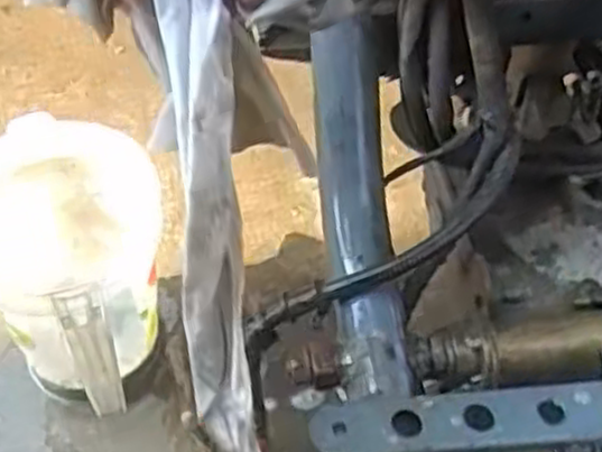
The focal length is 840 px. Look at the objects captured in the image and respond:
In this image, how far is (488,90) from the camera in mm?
473

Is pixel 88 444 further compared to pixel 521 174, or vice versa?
pixel 88 444

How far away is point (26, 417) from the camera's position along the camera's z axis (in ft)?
2.167

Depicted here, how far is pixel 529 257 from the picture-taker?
0.542 m

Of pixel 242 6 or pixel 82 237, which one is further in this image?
pixel 82 237

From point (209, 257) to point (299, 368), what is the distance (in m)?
0.144

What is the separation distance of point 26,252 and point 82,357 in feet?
0.539

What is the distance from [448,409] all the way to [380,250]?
105mm

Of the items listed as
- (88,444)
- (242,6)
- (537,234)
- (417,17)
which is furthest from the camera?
(88,444)

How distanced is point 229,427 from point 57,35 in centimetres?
66.3

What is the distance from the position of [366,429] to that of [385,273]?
89mm

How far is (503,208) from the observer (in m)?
0.574

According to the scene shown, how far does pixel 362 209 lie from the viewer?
1.583 feet

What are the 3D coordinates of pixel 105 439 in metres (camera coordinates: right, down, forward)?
(-0.156, 0.171, 0.664)

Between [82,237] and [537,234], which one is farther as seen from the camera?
[82,237]

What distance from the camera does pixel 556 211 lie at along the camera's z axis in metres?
0.559

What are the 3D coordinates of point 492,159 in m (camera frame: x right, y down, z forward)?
(0.105, -0.036, 0.479)

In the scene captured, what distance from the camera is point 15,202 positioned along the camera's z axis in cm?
62.2

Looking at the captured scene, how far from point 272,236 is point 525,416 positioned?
388 mm

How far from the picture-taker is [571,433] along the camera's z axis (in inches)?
16.55

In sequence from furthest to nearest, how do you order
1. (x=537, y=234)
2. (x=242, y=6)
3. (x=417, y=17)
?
(x=537, y=234) > (x=417, y=17) > (x=242, y=6)

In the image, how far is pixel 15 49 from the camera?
3.019ft

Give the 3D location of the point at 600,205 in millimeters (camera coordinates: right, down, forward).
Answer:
(193, -13, 573)
